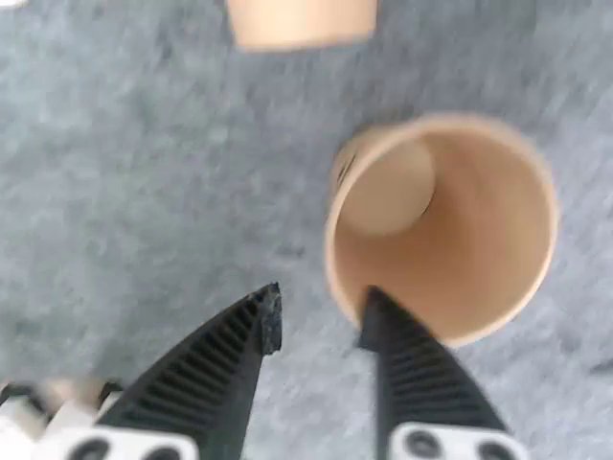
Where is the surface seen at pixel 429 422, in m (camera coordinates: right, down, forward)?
(0.021, 0.036, 0.082)

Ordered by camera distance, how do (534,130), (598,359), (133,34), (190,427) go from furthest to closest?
1. (598,359)
2. (534,130)
3. (133,34)
4. (190,427)

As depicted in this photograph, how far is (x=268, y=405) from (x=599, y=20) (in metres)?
0.263

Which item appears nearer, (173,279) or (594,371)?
(173,279)

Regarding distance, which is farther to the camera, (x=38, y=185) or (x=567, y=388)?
(x=567, y=388)

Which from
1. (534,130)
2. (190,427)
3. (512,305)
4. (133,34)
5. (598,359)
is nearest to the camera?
(190,427)

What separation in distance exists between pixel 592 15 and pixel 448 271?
13.7 cm

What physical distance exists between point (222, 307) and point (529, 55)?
0.196m

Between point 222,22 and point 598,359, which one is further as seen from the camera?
point 598,359

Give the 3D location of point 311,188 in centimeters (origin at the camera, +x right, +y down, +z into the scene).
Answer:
(-0.2, -2.1, 21.6)

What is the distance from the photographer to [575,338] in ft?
0.845

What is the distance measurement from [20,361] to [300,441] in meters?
0.165

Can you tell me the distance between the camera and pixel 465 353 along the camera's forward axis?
0.255m

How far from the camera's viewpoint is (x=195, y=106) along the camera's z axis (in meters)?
0.199

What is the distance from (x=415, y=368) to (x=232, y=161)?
5.62 inches

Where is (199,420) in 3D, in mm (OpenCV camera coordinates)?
(-22, 37, 84)

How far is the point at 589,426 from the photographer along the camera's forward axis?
11.11 inches

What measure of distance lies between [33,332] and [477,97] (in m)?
0.257

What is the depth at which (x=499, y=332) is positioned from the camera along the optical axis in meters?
0.252

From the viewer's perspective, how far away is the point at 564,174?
223mm

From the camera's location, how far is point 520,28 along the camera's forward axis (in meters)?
0.198

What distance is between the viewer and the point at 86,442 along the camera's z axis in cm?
7.1

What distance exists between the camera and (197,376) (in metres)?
0.093
